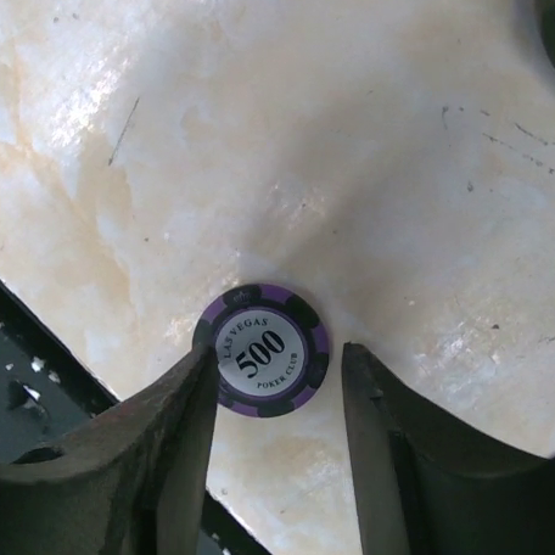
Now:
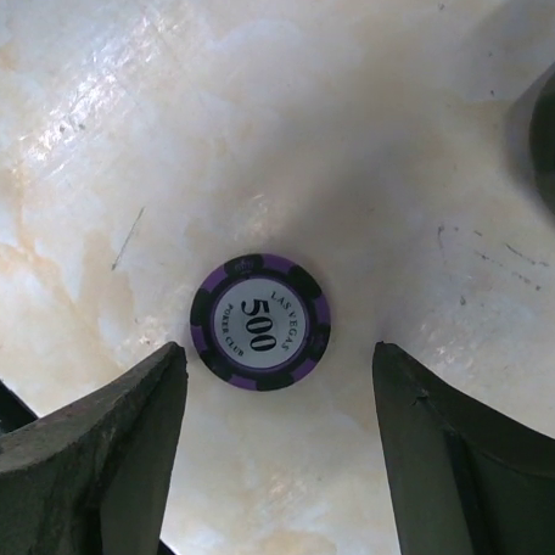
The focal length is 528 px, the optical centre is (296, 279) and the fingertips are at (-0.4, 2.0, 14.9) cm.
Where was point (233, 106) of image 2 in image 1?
out of view
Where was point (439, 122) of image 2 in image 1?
out of view
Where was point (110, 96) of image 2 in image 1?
out of view
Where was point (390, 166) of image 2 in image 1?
[389, 43]
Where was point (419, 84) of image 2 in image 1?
out of view
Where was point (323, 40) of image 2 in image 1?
out of view
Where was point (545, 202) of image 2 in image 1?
out of view
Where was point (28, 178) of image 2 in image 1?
[23, 72]
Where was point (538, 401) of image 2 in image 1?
[554, 295]
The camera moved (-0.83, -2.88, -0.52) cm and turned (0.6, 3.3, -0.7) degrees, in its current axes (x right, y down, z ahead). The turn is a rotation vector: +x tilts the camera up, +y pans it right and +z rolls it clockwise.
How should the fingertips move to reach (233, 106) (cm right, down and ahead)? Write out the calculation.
In image 1: out of view, so can't triangulate
Depth ≈ 14.2 cm
Right of the camera = (x − centre x) × depth / focal length = (233 − 296) × 14.2 / 528 = -1.7 cm
Down from the camera = (y − centre y) × depth / focal length = (106 − 279) × 14.2 / 528 = -4.7 cm
Offset = (right, down, depth) − fingertips = (-1.7, -4.7, 14.2) − (-0.4, 2.0, 14.9) = (-1.3, -6.7, -0.7) cm
Between the fingers? no
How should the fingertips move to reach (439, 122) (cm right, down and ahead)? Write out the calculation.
In image 1: out of view, so can't triangulate
Depth ≈ 14.1 cm
Right of the camera = (x − centre x) × depth / focal length = (439 − 296) × 14.1 / 528 = 3.8 cm
Down from the camera = (y − centre y) × depth / focal length = (122 − 279) × 14.1 / 528 = -4.2 cm
Offset = (right, down, depth) − fingertips = (3.8, -4.2, 14.1) − (-0.4, 2.0, 14.9) = (4.2, -6.2, -0.8) cm
Between the fingers? no
